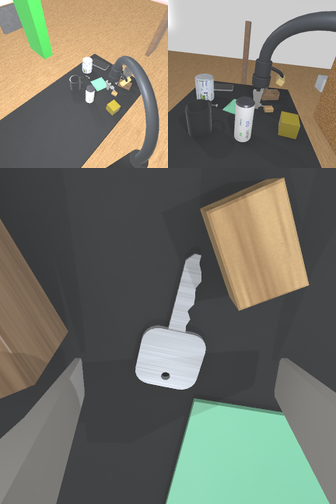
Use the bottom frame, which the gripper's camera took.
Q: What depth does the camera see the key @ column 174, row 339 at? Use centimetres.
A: 13.6 cm.
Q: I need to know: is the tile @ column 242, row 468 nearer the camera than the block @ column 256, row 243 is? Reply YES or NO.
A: NO.
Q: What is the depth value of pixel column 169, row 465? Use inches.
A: 6.7 in.
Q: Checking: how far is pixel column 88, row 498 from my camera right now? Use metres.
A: 0.179 m.
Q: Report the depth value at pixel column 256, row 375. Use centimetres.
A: 14.8 cm.
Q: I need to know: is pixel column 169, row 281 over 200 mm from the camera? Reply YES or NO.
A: NO.
